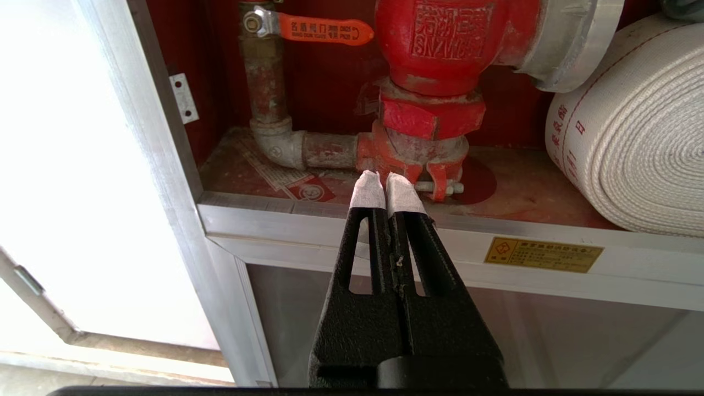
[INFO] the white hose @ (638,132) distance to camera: 0.272 m
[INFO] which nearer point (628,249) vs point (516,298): point (628,249)
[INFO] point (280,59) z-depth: 0.318 m
